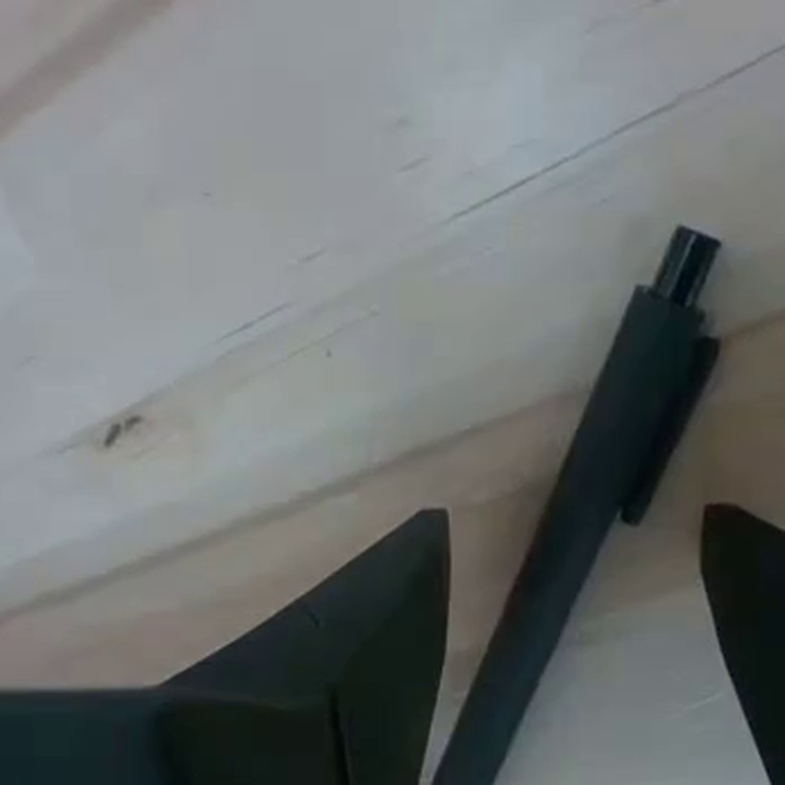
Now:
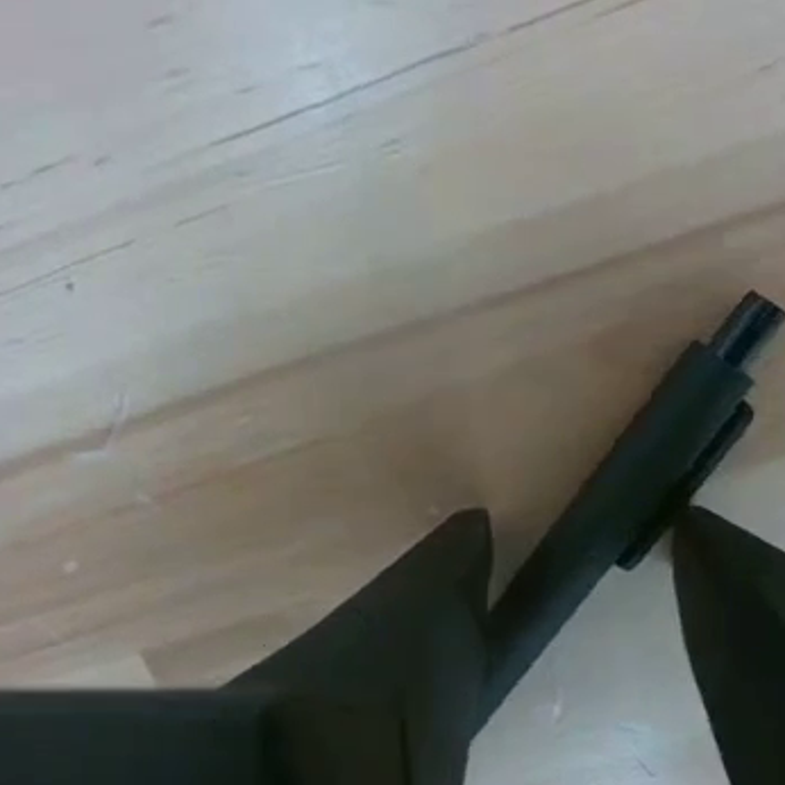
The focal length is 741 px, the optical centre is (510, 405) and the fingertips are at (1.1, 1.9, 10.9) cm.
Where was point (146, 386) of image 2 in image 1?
[389, 437]
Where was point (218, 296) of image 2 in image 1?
[451, 353]
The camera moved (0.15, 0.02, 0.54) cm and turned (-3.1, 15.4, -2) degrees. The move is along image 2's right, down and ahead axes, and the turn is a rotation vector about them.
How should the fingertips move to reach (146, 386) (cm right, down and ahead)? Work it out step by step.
In image 1: (389, 437)
Lens distortion: small, but there's too little parallax to triangulate reliably
Estimated depth ~ 10.0 cm
Right of the camera = (x - centre x) * depth / focal length = (146 - 510) * 10.0 / 741 = -4.9 cm
Down from the camera = (y - centre y) * depth / focal length = (386 - 405) * 10.0 / 741 = -0.3 cm
From the fingertips = (right, down, depth) - fingertips = (-4.9, -0.3, 10.0) - (1.1, 1.9, 10.9) = (-6.0, -2.2, -0.9) cm
Would closing now pinch that exact spot? no
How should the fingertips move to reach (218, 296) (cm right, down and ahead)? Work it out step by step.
In image 1: (451, 353)
Lens distortion: small
Corrected for the turn = (451, 353) rotated by (3.1, -15.4, 2) degrees = (243, 302)
Shift in x = 243 - 218 = 25 px
Pixels from centre = 243 - 510 = -267 px
Depth = (focal length * move right - pixels from centre * move ahead) / shift = (741 * 0.15 - (-267) * 0.54) / 25 = (111.15 - (-144.18)) / 25 = 255.33 / 25 = 10.2 cm
Right of the camera = (x - centre x) * depth / focal length = (218 - 510) * 10.2 / 741 = -4.0 cm
Down from the camera = (y - centre y) * depth / focal length = (296 - 405) * 10.2 / 741 = -1.5 cm
From the fingertips = (right, down, depth) - fingertips = (-4.0, -1.5, 10.2) - (1.1, 1.9, 10.9) = (-5.1, -3.4, -0.7) cm
Would closing now pinch that exact spot? no
